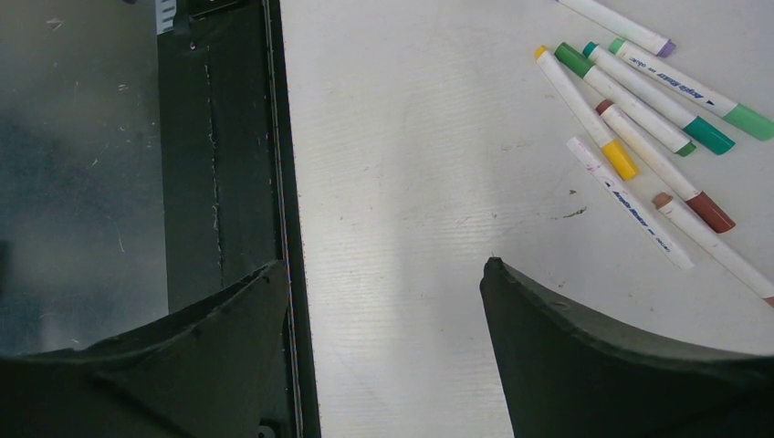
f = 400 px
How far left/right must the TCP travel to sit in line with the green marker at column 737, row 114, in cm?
24.2 cm right
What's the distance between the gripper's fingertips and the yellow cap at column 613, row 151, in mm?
229 mm
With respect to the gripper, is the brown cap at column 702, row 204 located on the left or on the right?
Right
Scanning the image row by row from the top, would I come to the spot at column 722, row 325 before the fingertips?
No
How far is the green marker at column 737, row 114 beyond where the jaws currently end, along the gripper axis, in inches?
5.8 in
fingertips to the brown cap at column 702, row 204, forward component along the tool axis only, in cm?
10.1 cm
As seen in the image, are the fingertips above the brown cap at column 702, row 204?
No
